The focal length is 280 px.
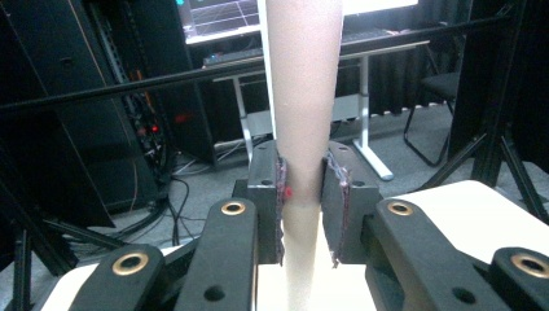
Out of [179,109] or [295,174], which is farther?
[179,109]

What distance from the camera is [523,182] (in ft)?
3.98

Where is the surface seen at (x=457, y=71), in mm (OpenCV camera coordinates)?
(1114, -510, 1697)

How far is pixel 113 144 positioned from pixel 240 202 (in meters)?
1.49

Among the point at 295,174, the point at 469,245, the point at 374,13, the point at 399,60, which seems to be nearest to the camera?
the point at 295,174

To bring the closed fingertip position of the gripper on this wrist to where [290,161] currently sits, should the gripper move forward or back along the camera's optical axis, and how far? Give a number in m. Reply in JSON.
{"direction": "back", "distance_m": 0.023}

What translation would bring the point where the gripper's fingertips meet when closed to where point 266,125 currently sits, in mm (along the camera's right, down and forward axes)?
(-59, -184, 1510)

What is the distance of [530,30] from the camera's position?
40.00 inches

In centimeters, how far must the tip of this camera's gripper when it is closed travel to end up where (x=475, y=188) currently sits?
56.5

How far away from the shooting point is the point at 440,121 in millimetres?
2055

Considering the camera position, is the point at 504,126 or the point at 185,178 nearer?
the point at 504,126

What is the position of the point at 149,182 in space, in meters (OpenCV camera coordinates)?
(-0.652, 0.137, 1.461)

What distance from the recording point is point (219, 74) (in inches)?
39.13

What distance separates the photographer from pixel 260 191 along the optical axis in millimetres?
77

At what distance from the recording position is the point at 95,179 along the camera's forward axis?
55.77 inches

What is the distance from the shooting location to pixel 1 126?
1.07m

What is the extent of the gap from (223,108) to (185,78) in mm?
965

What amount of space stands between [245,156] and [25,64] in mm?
1207

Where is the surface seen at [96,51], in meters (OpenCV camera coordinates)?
(-0.766, -0.450, 1.199)

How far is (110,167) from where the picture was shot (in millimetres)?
1400

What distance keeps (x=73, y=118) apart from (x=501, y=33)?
5.975ft

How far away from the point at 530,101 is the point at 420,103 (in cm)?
113.9

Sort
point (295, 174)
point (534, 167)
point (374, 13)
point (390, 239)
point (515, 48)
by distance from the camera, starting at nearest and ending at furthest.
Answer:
point (390, 239) → point (295, 174) → point (515, 48) → point (534, 167) → point (374, 13)

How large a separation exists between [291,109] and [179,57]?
1.58 meters

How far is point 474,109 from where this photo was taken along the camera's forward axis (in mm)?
1219

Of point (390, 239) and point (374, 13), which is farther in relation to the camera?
point (374, 13)

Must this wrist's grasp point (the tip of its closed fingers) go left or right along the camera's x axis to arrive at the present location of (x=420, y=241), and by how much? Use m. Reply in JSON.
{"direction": "right", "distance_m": 0.022}
